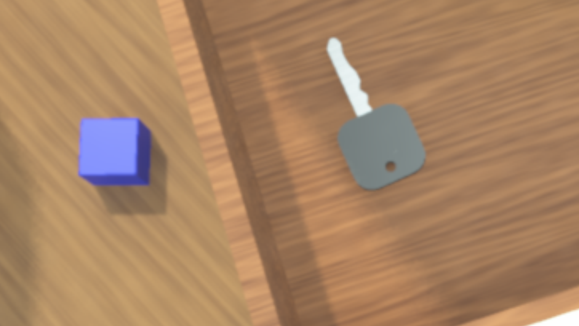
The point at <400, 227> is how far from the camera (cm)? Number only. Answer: 51.7
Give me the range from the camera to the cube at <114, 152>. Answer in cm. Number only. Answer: 61.9
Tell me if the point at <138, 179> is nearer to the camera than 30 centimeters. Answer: no
